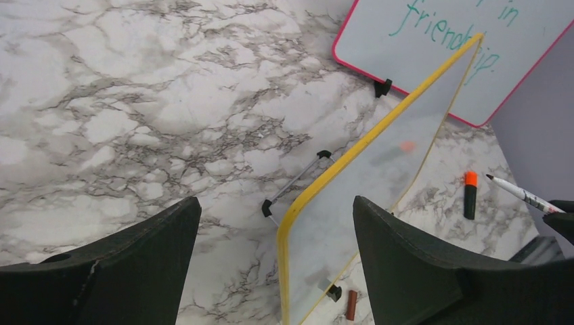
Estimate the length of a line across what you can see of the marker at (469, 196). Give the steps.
Actual size ≈ 10.6 cm
Endpoints: (469, 218), (471, 171)
Apparent size = √((471 − 469)² + (218 − 171)²) = 47 px
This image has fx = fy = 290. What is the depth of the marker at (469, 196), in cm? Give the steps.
Depth = focal length × actual size / apparent size = 290 × 10.6 / 47 = 65.4 cm
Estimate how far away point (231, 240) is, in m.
0.392
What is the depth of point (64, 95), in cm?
35.1
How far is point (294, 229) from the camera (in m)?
0.178
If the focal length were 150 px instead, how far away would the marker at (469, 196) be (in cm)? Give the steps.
Depth = focal length × actual size / apparent size = 150 × 10.6 / 47 = 33.8 cm
